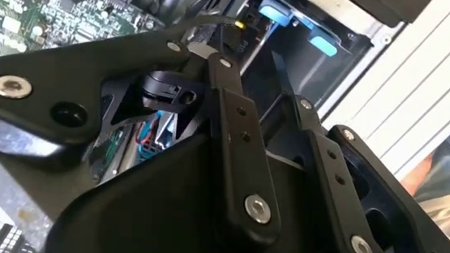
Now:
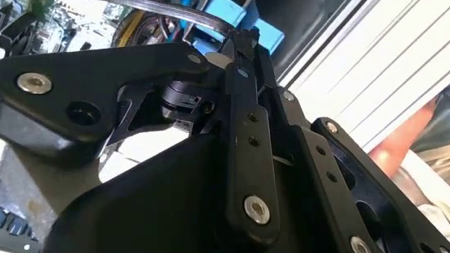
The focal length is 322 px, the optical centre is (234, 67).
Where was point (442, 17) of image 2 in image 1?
[428, 79]
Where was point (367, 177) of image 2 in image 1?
on the gripper
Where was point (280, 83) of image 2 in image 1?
hidden
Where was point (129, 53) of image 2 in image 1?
on the gripper
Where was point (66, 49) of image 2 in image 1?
hidden
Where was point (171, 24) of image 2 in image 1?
hidden
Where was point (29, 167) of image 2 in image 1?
on the gripper
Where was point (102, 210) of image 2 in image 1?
on the gripper
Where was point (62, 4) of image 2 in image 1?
hidden
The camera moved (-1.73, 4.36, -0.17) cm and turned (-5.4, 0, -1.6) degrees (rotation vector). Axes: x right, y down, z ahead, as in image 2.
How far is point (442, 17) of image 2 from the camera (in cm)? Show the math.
Same point in image 1: (428, 79)
Lens distortion: small
Corrected for the turn = (428, 79) rotated by (5.4, 0, 1.6) degrees = (428, 54)
Disparity in y = 54 - 17 = 37 px
Pixels from centre = 54 - 67 = -13 px
Depth = (focal length × move down - pixels from centre × move ahead) / disparity = (322 × 4.36 - (-13) × (-0.17)) / 37 = (1403.92 - 2.21) / 37 = 1401.71 / 37 = 37.9 cm
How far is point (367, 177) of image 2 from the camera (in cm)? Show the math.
Same point in image 1: it moves with the camera, so can't triangulate
Depth by eye ≈ 9.7 cm
